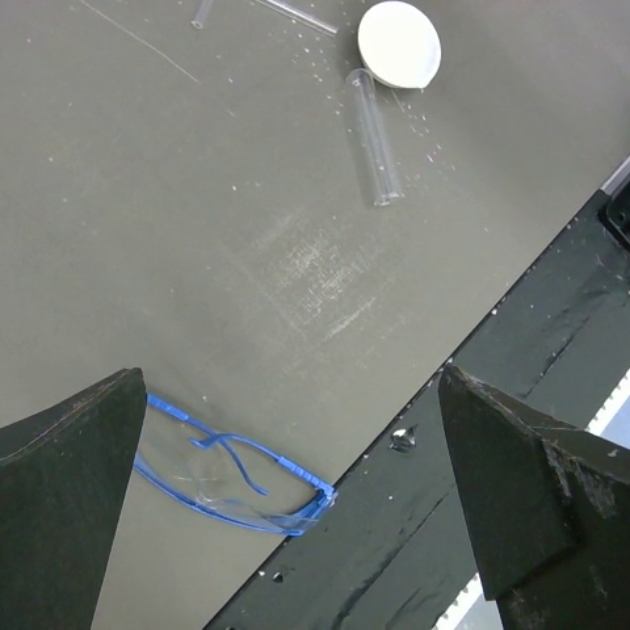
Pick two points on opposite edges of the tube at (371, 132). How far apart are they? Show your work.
Real size ≈ 10.0 cm
Opposite edges: (356, 70), (389, 202)
Apparent size = √((389 − 356)² + (202 − 70)²) = 136 px
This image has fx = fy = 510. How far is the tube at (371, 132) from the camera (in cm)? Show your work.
Depth = focal length × real size ÷ apparent size = 510 × 10.0 ÷ 136 = 37.5 cm
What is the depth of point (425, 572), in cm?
34.5
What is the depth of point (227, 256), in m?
0.343
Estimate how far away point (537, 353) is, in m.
0.387
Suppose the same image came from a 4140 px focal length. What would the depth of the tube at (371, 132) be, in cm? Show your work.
Depth = focal length × real size ÷ apparent size = 4140 × 10.0 ÷ 136 = 304.4 cm
